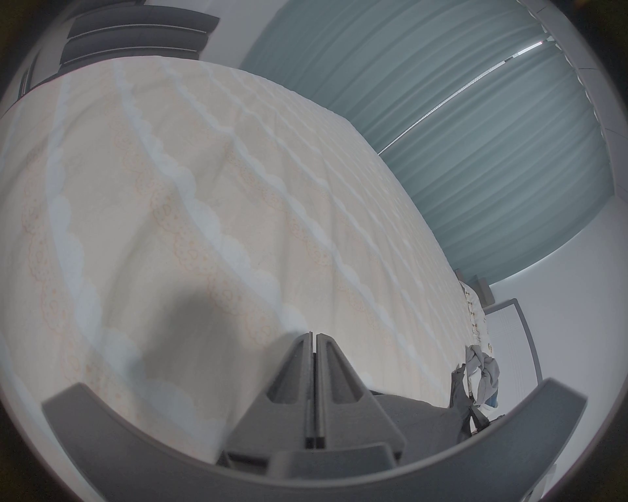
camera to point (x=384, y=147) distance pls about 110.5 centimeters
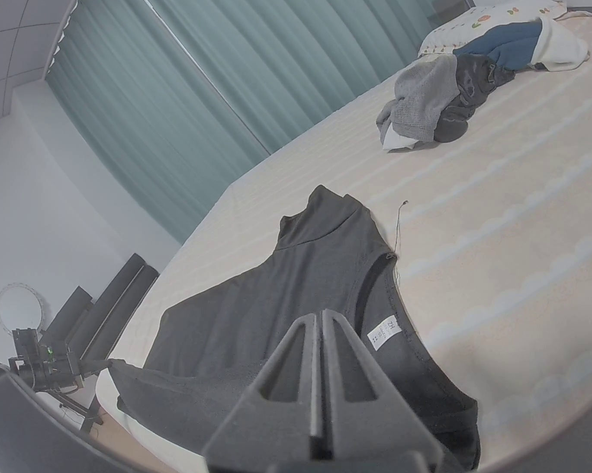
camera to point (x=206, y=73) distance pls about 132.1 centimeters
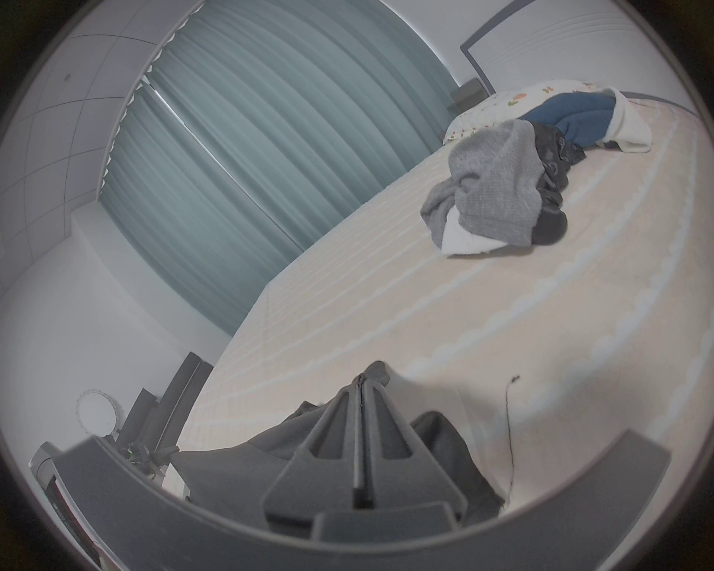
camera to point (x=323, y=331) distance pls about 34.7 centimeters
